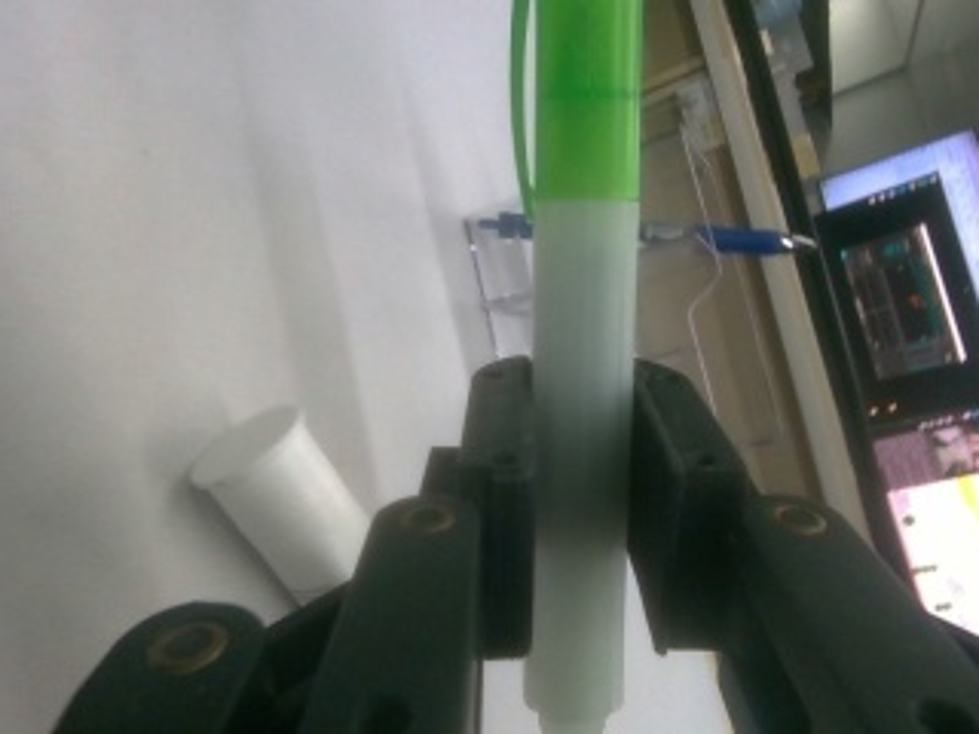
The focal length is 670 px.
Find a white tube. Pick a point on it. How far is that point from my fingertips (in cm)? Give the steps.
Where the fingertips would meet: pixel (568, 418), depth ≈ 11.2 cm
White tube: pixel (261, 469), depth ≈ 13.7 cm
Ahead = object depth - fingertip depth = 13.7 - 11.2 = 2.5 cm
Right of the fingertips ≈ -6.1 cm
Down from the fingertips ≈ 1.2 cm
Straight-line distance = sqrt(ahead^2 + right^2 + down^2) = sqrt(2.5^2 + (-6.1)^2 + 1.2^2) = 6.7 cm
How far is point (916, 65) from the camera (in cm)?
400.3
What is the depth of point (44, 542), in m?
0.118
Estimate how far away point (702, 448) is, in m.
0.078
